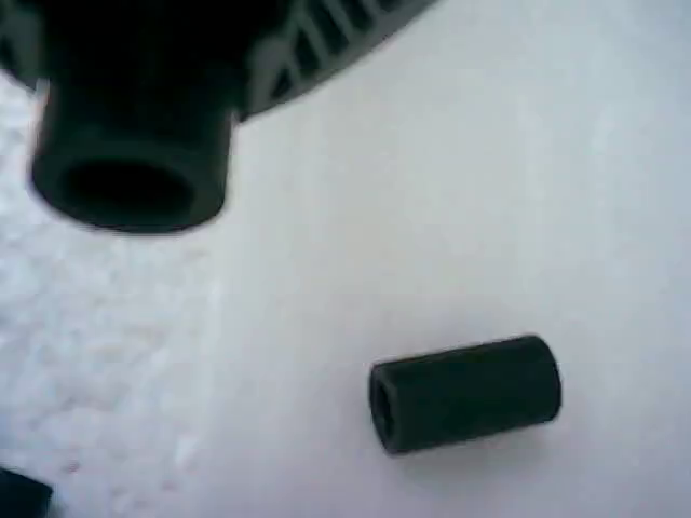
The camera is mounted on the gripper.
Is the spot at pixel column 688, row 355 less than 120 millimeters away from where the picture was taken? Nope
